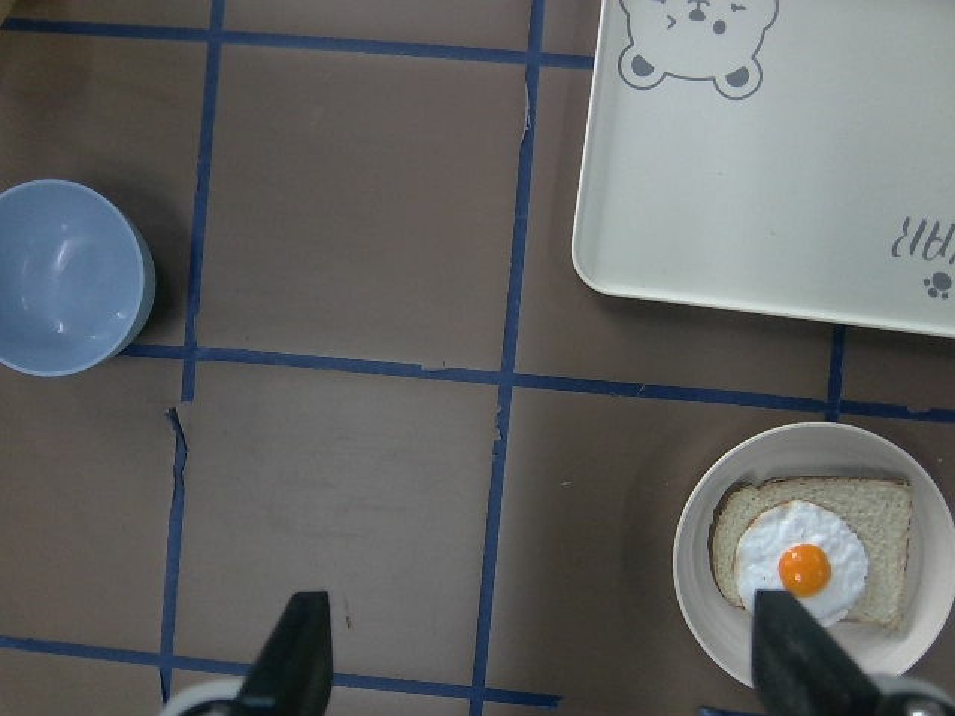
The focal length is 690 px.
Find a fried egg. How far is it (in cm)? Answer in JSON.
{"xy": [797, 548], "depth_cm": 48.3}
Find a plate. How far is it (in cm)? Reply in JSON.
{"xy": [803, 448], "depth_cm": 49.8}
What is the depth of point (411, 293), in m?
0.518
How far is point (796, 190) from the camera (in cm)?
50.5
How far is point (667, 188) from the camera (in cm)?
50.8
